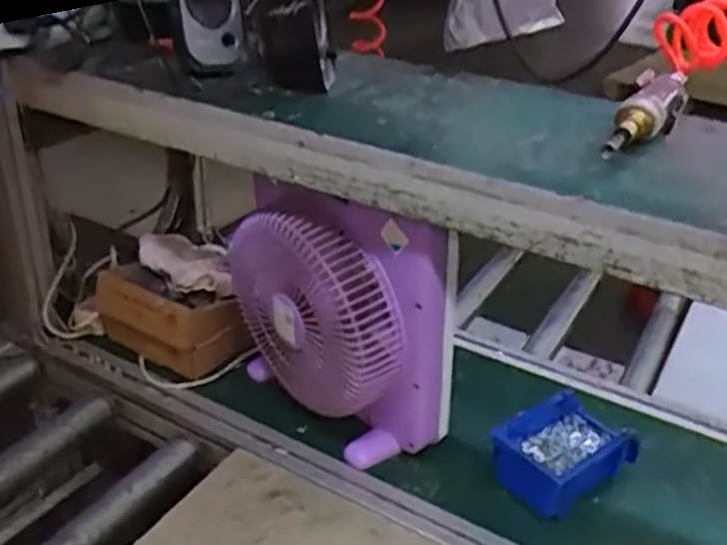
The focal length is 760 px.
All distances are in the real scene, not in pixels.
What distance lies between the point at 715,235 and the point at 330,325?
420 mm

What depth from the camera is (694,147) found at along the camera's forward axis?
71.4cm

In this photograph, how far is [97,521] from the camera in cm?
82.2

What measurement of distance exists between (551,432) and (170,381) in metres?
0.484

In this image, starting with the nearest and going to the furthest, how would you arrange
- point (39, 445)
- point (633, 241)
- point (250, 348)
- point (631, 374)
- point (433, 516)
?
1. point (633, 241)
2. point (433, 516)
3. point (39, 445)
4. point (250, 348)
5. point (631, 374)

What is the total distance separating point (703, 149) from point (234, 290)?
0.602 m

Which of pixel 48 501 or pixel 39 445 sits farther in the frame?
pixel 48 501

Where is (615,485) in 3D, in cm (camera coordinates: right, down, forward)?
(29.1, 24.6, 87.6)

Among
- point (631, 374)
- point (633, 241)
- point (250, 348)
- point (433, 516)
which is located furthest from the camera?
point (631, 374)

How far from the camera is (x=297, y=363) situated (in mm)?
916

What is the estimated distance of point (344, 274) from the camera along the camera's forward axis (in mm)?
818

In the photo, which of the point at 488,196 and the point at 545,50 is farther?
the point at 545,50

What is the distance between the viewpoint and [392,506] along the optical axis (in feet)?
2.712

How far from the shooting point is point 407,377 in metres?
0.849

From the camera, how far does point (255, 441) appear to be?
92.7 centimetres

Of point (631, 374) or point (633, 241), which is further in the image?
point (631, 374)

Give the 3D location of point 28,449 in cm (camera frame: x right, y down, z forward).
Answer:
(-39.4, 20.8, 89.3)

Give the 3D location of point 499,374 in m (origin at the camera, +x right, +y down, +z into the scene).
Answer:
(0.181, 0.136, 1.009)

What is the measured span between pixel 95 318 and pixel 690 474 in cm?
79.0

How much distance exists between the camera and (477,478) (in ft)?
2.875

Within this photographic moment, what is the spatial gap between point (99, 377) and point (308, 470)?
1.214 ft

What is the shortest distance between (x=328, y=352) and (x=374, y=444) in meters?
0.131

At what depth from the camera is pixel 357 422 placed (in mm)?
888
